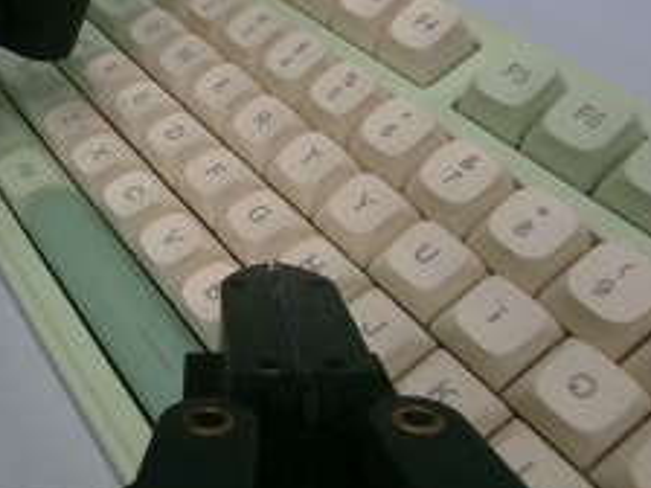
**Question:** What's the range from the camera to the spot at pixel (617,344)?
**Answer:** Somewhere near 12.3 cm.

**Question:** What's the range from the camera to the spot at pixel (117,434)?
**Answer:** Somewhere near 12.7 cm.

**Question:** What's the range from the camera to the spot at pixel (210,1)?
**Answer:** Somewhere near 19.0 cm.

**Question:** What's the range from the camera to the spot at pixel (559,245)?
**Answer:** Somewhere near 13.1 cm.

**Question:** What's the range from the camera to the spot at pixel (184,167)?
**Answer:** Somewhere near 15.8 cm.

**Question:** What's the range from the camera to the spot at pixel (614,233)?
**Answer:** Somewhere near 13.7 cm.

